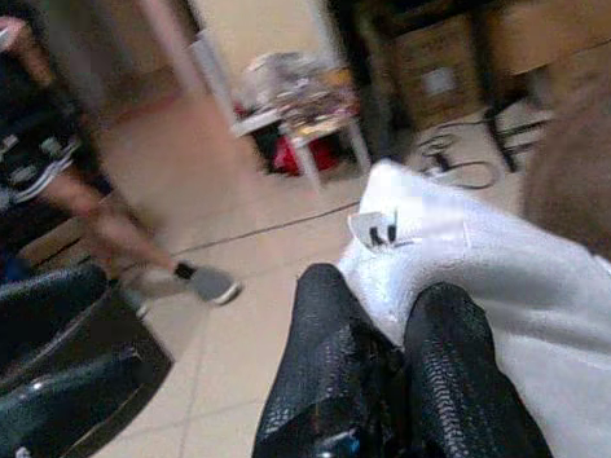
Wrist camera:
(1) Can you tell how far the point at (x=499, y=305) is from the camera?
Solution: Roughly 4 in.
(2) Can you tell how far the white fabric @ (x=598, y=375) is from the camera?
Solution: Roughly 4 in.
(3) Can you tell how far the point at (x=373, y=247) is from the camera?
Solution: Roughly 4 in.
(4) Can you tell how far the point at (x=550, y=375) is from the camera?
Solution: Roughly 4 in.
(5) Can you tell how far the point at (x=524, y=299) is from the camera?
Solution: Roughly 4 in.
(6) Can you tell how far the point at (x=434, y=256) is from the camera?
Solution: Roughly 4 in.
